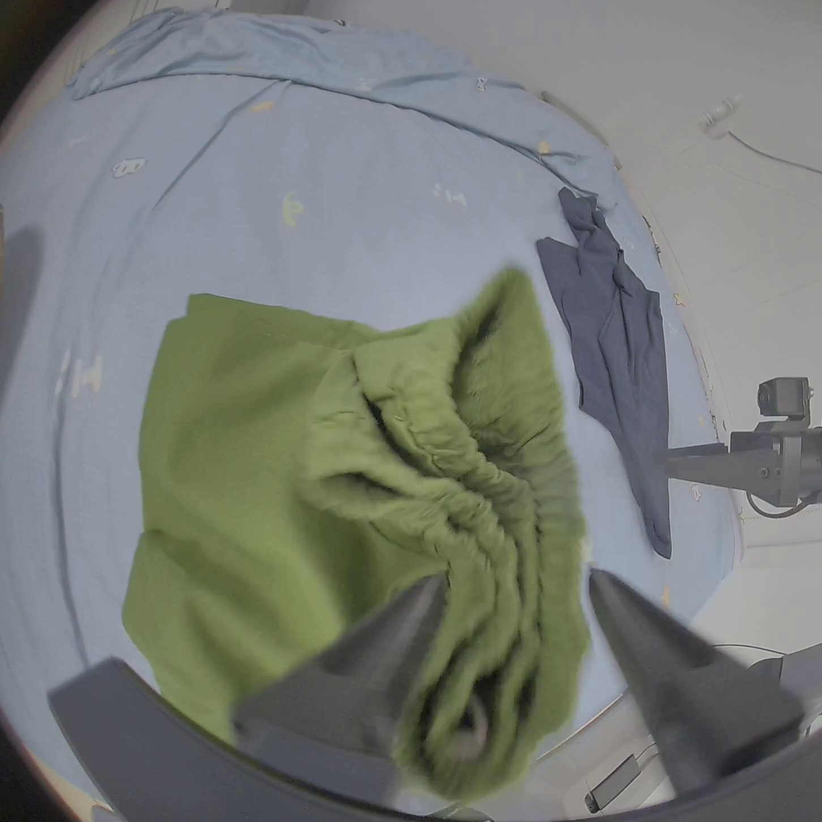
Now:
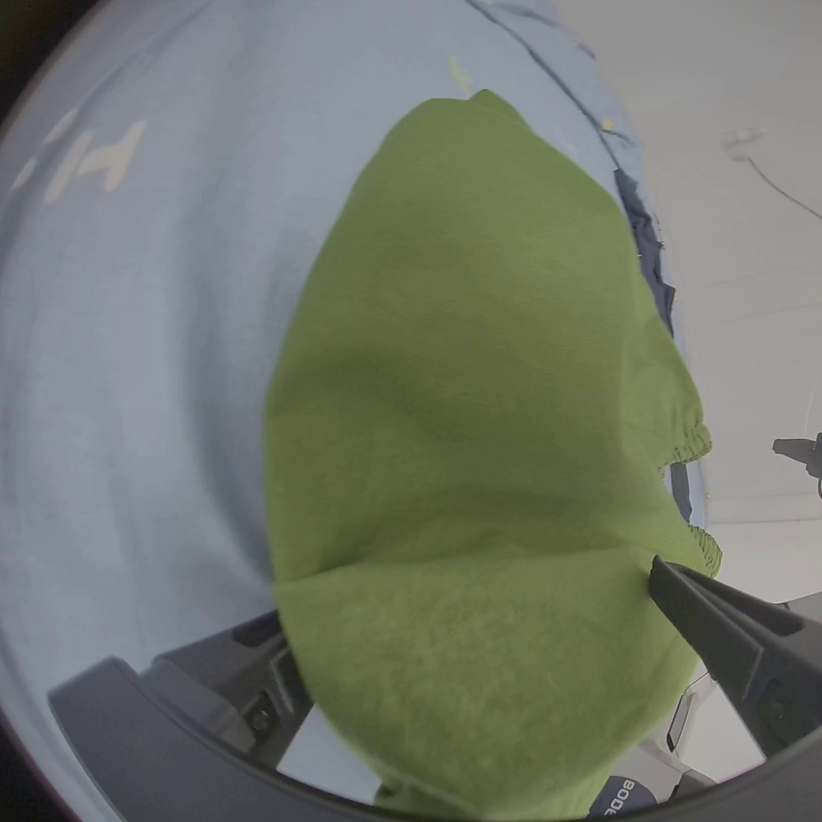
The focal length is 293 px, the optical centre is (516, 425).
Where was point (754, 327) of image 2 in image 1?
[770, 314]
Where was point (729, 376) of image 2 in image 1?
[750, 375]
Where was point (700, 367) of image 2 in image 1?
[717, 371]
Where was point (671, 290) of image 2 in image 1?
[653, 295]
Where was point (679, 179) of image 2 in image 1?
[665, 174]
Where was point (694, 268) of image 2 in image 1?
[695, 264]
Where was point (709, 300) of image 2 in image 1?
[716, 295]
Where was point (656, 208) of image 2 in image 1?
[648, 210]
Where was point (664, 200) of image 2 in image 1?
[655, 200]
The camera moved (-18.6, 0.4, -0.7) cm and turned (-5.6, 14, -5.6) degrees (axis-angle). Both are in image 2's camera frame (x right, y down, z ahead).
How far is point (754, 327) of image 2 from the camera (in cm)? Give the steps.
Same point in image 1: (770, 314)
Lens distortion: too large to triangulate
Depth by eye ≈ 70.2 cm
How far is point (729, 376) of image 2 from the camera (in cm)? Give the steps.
Same point in image 1: (750, 375)
Lens distortion: too large to triangulate
Depth by eye ≈ 75.4 cm
